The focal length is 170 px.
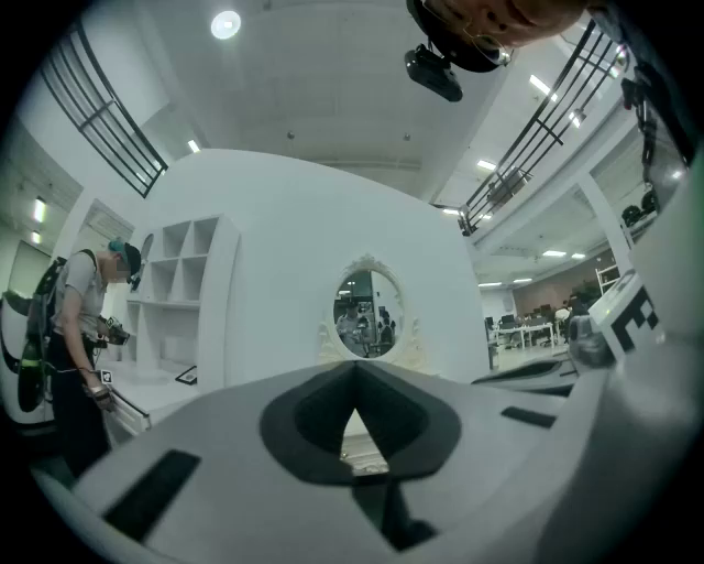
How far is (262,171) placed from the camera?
1.42 metres

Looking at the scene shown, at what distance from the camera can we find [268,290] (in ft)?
3.47

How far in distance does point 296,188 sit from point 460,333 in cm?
176.6

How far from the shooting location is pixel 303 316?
101.6 centimetres

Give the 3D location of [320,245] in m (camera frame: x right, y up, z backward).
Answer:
(-0.230, 0.257, -1.171)

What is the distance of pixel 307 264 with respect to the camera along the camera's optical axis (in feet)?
3.68

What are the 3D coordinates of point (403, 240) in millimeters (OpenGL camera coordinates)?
(384, 303, -1210)

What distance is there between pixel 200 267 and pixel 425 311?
5.055ft

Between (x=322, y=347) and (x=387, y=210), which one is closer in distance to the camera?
(x=322, y=347)

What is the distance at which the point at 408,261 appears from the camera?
3.787 feet

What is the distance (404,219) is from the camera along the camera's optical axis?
4.198 feet

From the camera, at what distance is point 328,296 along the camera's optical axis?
3.288 feet

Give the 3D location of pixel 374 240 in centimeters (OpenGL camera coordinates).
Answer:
(16.2, 29.5, -119.7)

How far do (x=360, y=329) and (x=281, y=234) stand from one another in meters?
0.91

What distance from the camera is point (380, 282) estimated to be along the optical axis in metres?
1.11

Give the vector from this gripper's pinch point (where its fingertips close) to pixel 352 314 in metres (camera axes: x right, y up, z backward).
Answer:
(-0.008, -0.161, -0.921)

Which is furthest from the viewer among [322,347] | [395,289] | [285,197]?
[285,197]

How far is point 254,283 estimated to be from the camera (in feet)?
3.50

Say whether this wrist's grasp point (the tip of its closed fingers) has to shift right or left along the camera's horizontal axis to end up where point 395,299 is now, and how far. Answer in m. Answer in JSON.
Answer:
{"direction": "right", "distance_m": 0.278}

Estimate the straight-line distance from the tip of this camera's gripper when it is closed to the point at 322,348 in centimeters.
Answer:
89.1

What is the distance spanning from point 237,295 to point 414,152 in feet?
17.39

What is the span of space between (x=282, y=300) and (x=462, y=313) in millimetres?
1262

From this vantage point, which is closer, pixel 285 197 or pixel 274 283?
pixel 274 283

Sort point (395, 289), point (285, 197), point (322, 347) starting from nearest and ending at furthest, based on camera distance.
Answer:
point (322, 347), point (395, 289), point (285, 197)

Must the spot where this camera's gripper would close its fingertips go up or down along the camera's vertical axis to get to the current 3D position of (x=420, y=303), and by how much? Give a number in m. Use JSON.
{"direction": "down", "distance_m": 0.101}

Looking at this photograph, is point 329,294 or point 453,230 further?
point 453,230

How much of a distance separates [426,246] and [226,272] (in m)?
1.49
